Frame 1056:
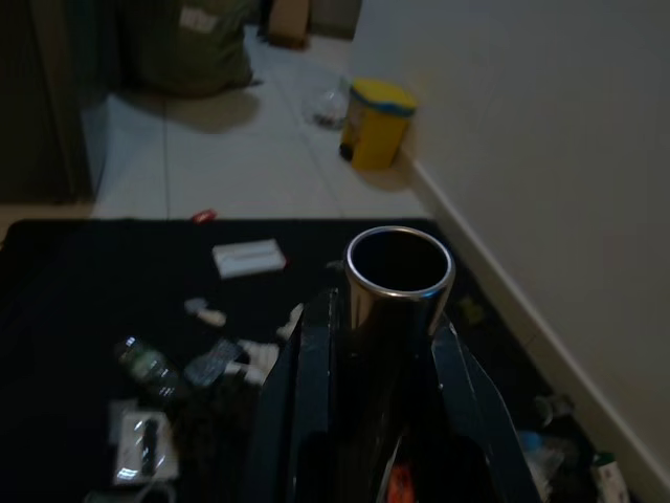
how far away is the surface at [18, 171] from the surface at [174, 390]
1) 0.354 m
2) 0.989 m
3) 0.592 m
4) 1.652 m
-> 3
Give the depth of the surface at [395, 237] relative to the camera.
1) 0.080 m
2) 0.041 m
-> 1
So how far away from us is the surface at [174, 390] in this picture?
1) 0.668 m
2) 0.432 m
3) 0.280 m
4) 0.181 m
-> 1
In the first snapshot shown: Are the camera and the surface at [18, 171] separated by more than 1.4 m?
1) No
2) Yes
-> 1
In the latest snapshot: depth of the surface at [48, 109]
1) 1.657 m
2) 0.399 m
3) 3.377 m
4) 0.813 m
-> 4
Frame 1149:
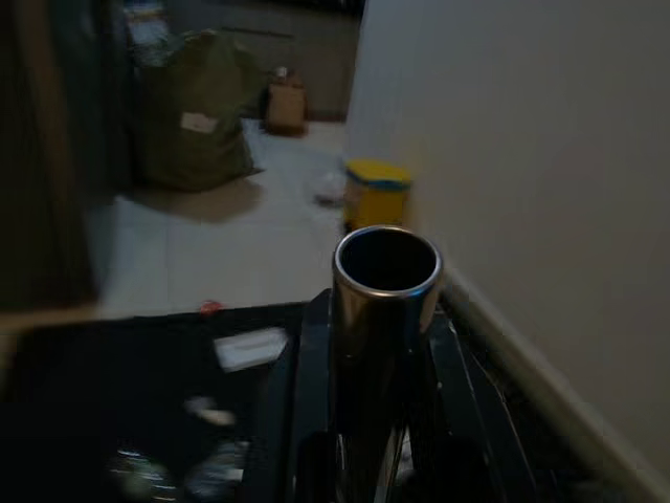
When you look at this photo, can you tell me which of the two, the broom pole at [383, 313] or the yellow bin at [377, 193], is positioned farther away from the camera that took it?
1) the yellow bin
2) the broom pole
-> 1
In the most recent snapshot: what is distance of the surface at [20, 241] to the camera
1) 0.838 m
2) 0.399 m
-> 1
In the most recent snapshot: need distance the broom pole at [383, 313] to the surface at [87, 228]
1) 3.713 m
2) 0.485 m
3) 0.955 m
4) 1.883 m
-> 3
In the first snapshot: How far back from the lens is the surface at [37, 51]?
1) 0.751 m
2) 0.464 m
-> 1
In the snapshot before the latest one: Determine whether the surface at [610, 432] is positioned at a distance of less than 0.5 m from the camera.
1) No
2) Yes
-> 1
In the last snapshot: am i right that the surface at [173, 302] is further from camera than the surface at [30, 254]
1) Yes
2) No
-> 1
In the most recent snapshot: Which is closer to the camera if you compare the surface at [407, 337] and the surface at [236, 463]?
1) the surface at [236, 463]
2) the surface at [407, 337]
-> 2
